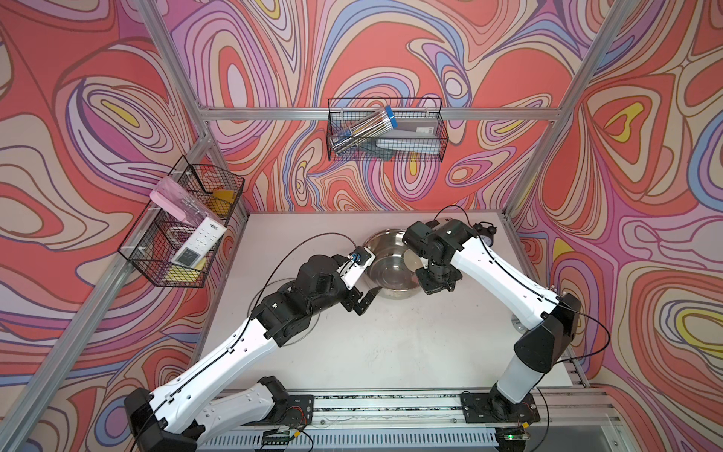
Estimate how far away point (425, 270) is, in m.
0.705
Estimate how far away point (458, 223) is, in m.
0.568
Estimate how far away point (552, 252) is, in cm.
98.4
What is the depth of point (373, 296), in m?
0.600
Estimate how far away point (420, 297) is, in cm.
96.2
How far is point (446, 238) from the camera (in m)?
0.534
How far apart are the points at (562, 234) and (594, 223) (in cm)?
13.4
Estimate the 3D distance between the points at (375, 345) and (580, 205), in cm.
76.7
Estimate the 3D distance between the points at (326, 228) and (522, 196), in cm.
85.8
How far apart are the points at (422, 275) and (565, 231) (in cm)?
57.4
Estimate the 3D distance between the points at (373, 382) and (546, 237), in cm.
79.6
